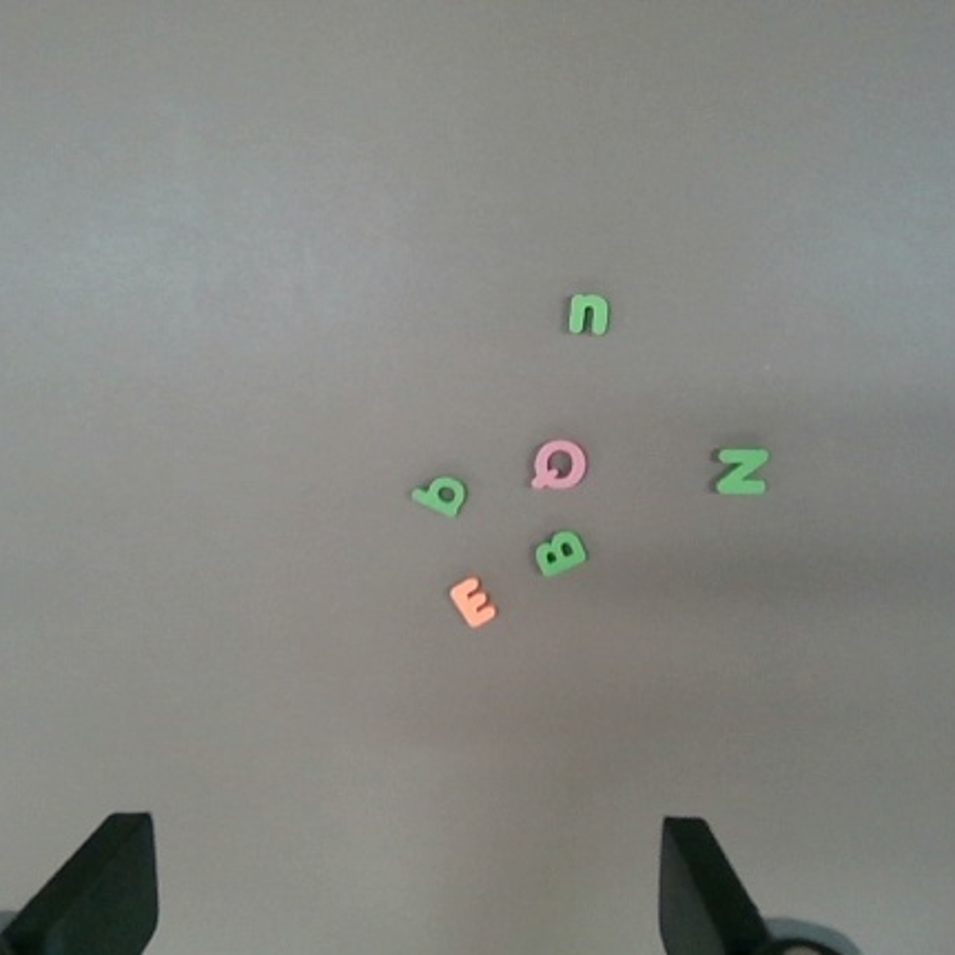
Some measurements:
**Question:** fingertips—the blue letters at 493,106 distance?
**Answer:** No blue letters in view, so I can't say.

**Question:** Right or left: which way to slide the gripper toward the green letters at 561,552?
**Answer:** Right

